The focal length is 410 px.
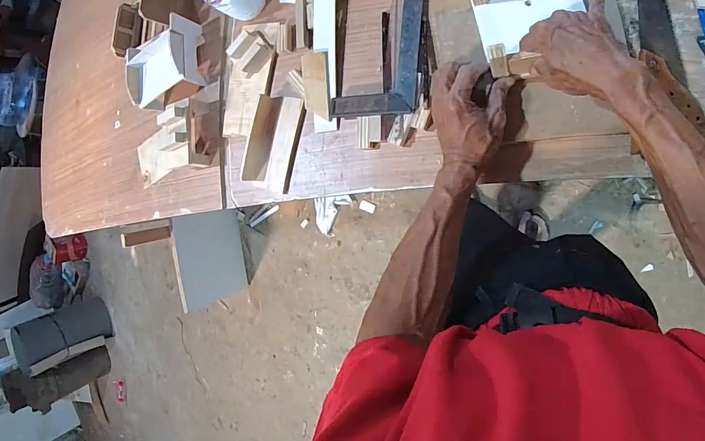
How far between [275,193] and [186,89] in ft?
0.94

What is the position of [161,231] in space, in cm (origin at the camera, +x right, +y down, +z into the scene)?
(-67.2, 2.7, 131.5)

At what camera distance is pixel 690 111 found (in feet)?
1.18

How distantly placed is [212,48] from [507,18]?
483 mm

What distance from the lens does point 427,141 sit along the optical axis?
1.710ft

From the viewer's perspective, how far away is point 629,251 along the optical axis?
105.0 cm

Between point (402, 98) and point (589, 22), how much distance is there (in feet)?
0.81

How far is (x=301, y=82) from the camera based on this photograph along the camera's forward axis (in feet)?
1.84

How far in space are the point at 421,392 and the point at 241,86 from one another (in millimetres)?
536

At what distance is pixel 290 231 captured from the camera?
59.05 inches

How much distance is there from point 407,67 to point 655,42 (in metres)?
0.32

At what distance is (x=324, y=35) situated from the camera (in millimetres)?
544

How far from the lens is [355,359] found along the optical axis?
0.34m

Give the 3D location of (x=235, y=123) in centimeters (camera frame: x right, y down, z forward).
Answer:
(-19.0, -15.0, 61.9)

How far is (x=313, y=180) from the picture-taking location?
58.1 centimetres

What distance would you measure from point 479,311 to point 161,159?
0.61 meters

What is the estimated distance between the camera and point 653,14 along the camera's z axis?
0.37 meters

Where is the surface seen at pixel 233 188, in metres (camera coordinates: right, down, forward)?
(-0.195, -0.051, 0.646)

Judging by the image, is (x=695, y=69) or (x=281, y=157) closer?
(x=695, y=69)
